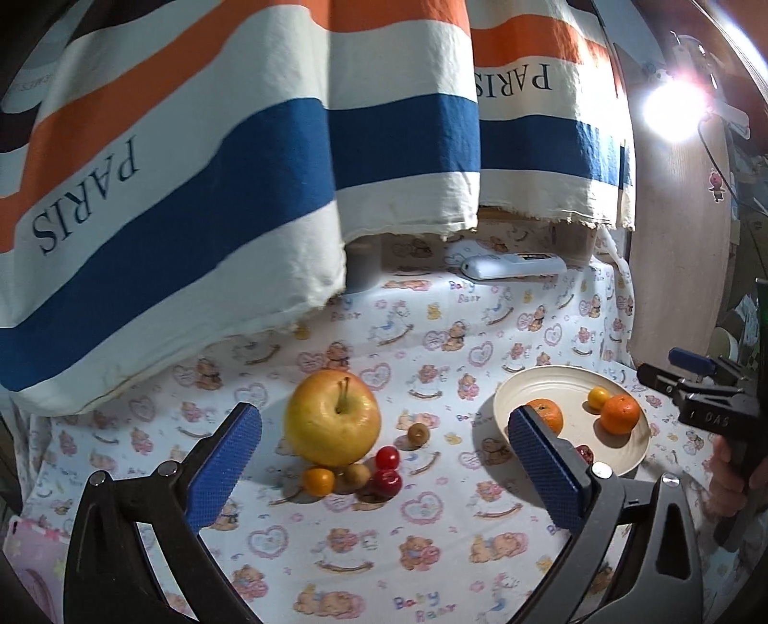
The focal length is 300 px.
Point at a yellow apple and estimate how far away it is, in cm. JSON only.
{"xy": [332, 418], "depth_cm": 23.1}
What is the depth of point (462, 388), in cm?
34.1
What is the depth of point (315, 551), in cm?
17.0
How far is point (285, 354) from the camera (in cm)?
26.7
